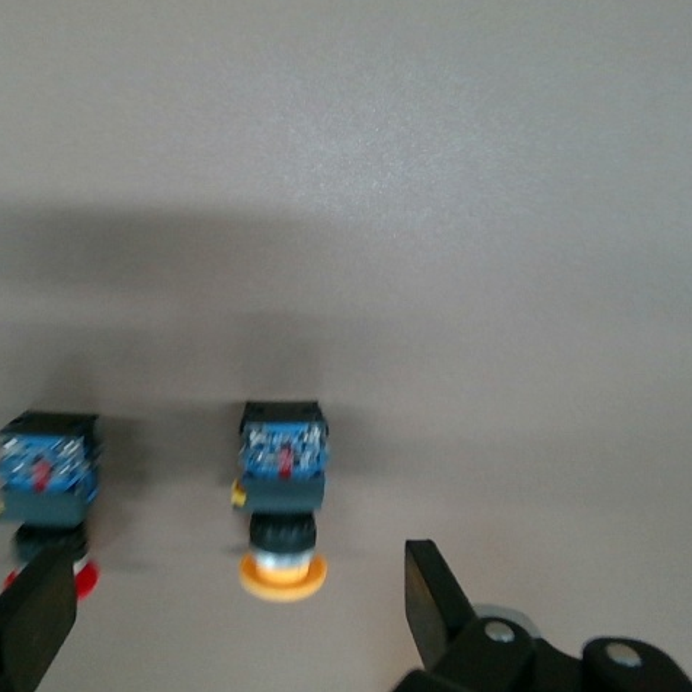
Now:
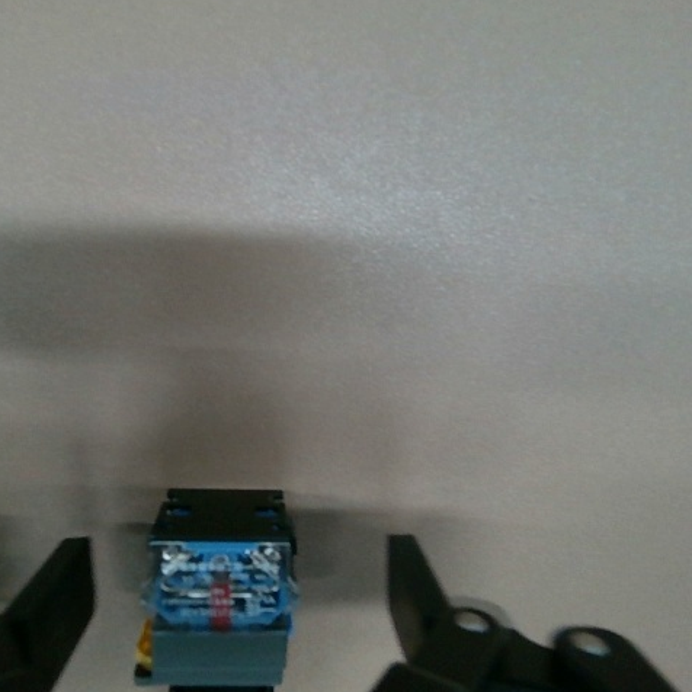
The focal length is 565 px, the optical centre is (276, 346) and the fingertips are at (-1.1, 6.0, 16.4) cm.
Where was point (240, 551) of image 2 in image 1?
[296, 431]
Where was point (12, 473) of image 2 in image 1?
[147, 393]
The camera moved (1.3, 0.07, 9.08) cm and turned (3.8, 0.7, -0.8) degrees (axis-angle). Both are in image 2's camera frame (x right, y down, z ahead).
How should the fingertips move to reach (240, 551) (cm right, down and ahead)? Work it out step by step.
In image 1: (296, 431)
Lens distortion: small
Without the rotation = (296, 431) rotated by (-3.8, -0.7, 0.8) degrees = (288, 470)
Disparity in y = 470 - 551 = -81 px
Pixels from centre = 470 - 346 = 124 px
Depth = (focal length · move down - pixels from centre · move ahead) / disparity = (565 · 0.07 - 124 · 9.08) / (-81) = (39.55 - 1125.92) / (-81) = -1086.37 / (-81) = 13.4 cm
Right of the camera = (x - centre x) · depth / focal length = (240 - 276) · 13.4 / 565 = -0.9 cm
Down from the camera = (y - centre y) · depth / focal length = (551 - 346) · 13.4 / 565 = 4.9 cm
Offset = (right, down, depth) - fingertips = (-0.9, 4.9, 13.4) - (-1.1, 6.0, 16.4) = (0.2, -1.1, -3.0) cm
If I closed now, would that point be between the fingertips? maybe
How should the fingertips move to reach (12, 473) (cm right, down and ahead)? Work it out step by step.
In image 1: (147, 393)
Lens distortion: small
Without the rotation = (147, 393) rotated by (-3.8, -0.7, 0.8) degrees = (138, 429)
Disparity in x = 138 - 12 = 126 px
Pixels from centre = 138 - 276 = -138 px
Depth = (focal length · move right - pixels from centre · move ahead) / disparity = (565 · 1.3 - (-138) · 9.08) / 126 = (734.5 - (-1253.04)) / 126 = 1987.54 / 126 = 15.8 cm
Right of the camera = (x - centre x) · depth / focal length = (12 - 276) · 15.8 / 565 = -7.4 cm
Down from the camera = (y - centre y) · depth / focal length = (473 - 346) · 15.8 / 565 = 3.6 cm
Offset = (right, down, depth) - fingertips = (-7.4, 3.6, 15.8) - (-1.1, 6.0, 16.4) = (-6.3, -2.4, -0.6) cm
If I closed now, would that point be between the fingertips? no
